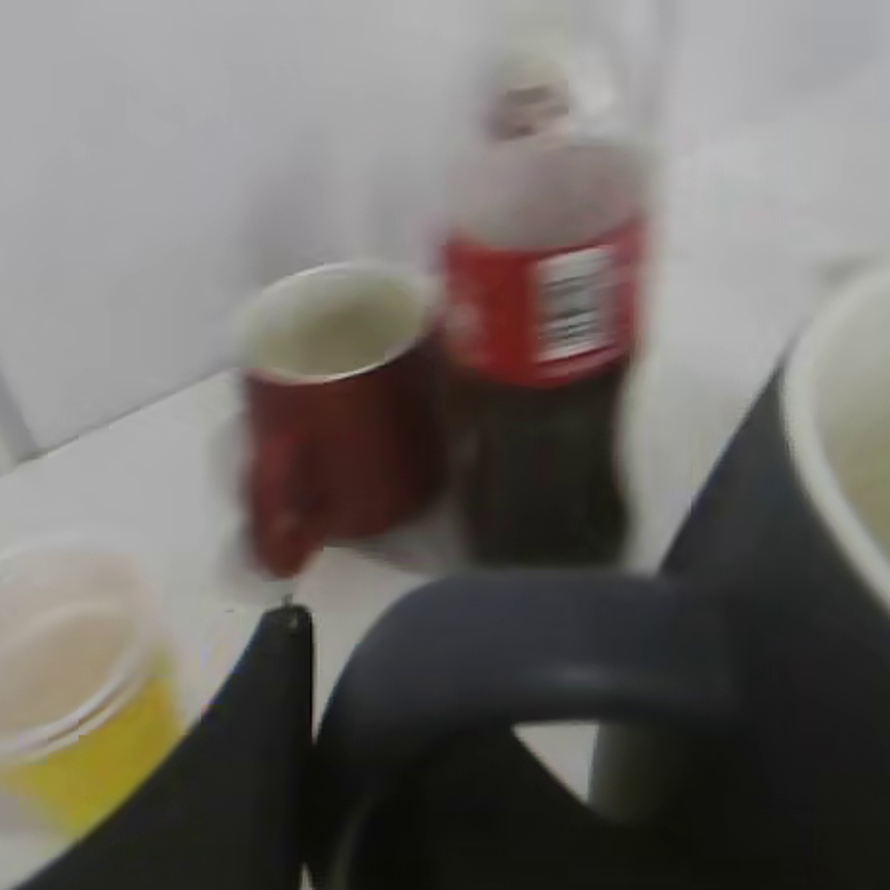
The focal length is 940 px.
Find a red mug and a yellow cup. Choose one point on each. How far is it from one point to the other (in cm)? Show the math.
Red mug: at (337, 339), depth ≈ 37.9 cm
Yellow cup: at (41, 680), depth ≈ 28.2 cm
Gap in the image plane ≈ 14.3 cm
Depth gap = 37.9 − 28.2 = 9.7 cm
Total distance = √(gap in the image plane² + depth gap²) = √(14.3² + 9.7²) = 17.3 cm
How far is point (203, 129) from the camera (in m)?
0.420
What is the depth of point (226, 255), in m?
0.460
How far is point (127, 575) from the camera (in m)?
0.289
